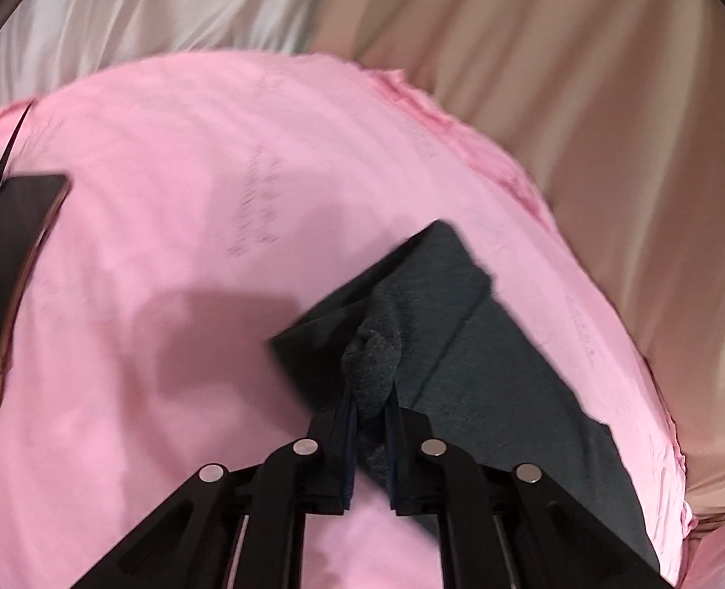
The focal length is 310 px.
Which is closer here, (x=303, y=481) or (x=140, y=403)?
(x=303, y=481)

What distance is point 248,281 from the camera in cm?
14.7

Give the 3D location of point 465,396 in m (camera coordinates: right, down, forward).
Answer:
(0.065, 0.064, 0.180)

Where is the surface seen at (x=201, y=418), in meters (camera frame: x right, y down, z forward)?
(-0.064, 0.048, 0.103)

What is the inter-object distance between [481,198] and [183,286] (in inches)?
13.81

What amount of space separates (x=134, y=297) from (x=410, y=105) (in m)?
0.462

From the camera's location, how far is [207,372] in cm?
11.6

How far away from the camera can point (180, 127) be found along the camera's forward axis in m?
0.185

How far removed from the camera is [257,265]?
15.4 cm

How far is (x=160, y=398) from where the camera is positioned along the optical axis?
100 mm

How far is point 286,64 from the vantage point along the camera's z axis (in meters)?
0.332

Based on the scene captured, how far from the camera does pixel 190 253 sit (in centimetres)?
13.9

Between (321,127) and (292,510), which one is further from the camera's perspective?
(321,127)

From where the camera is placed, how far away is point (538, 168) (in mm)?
383

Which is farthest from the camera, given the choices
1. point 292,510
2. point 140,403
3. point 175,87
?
point 175,87

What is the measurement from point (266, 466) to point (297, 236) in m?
0.137

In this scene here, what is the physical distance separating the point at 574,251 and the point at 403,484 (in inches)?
19.03

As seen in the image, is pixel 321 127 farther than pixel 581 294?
No

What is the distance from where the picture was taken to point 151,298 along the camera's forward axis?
0.388 feet

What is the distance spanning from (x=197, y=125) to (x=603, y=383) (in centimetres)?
50.7

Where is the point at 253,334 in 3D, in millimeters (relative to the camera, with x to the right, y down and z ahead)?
(-51, 18, 136)

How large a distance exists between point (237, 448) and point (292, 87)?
14.10 inches

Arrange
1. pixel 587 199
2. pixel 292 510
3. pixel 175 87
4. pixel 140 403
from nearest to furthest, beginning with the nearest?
1. pixel 292 510
2. pixel 140 403
3. pixel 175 87
4. pixel 587 199
